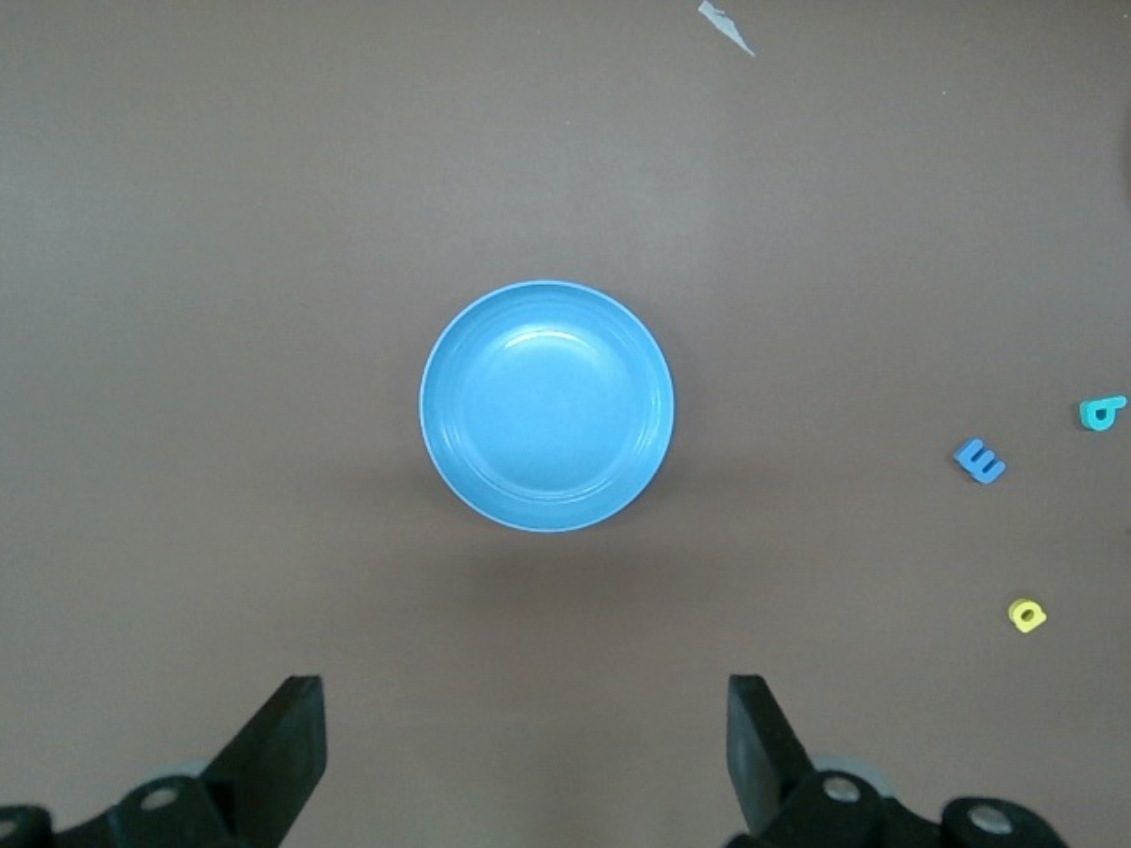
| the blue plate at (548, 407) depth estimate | 55 cm. |
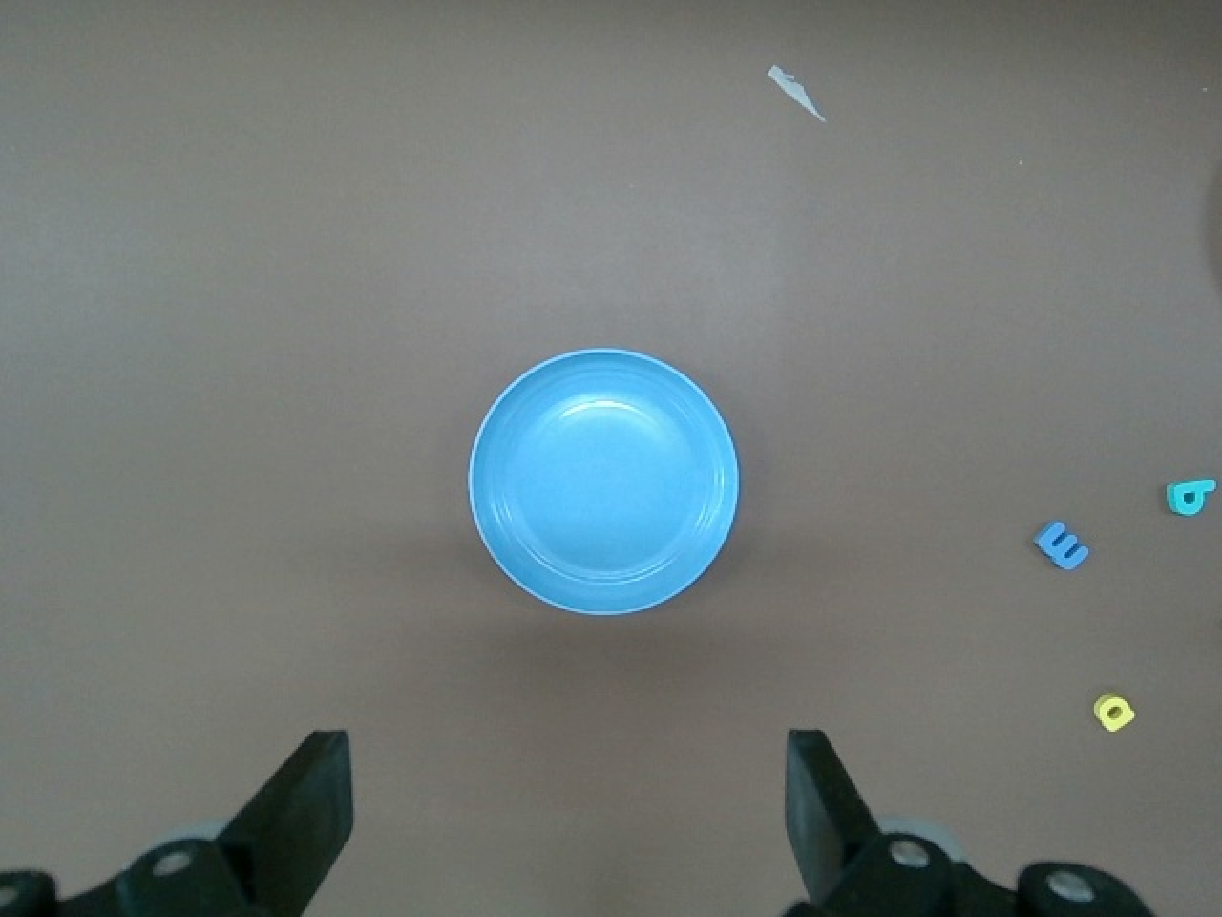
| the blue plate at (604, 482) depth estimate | 56 cm. |
